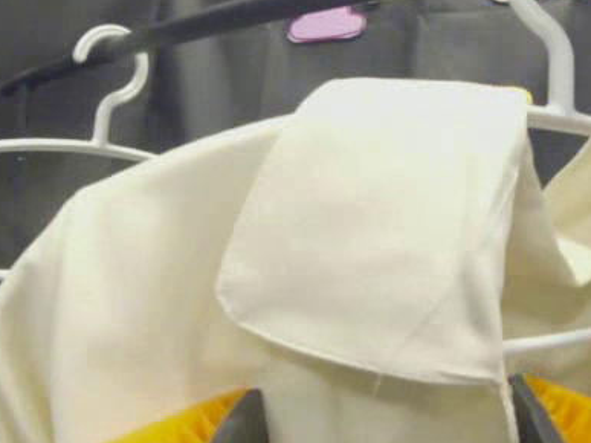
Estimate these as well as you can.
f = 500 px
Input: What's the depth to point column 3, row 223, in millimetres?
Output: 827 millimetres
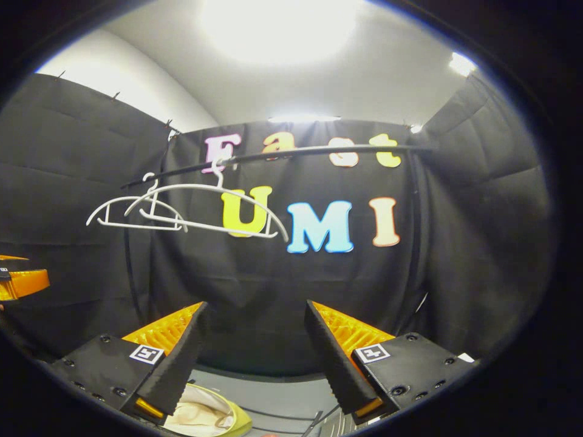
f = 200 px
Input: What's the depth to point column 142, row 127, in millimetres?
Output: 897 millimetres
